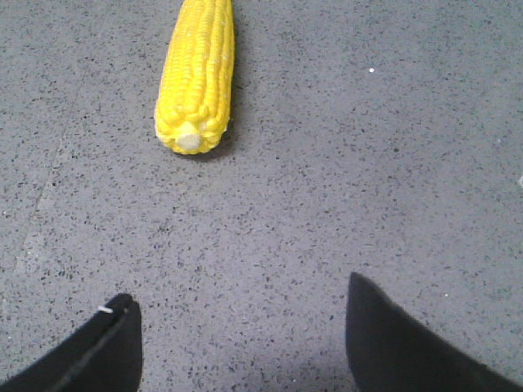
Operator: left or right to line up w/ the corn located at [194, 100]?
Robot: left
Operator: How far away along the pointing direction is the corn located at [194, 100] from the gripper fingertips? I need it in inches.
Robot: 6.9
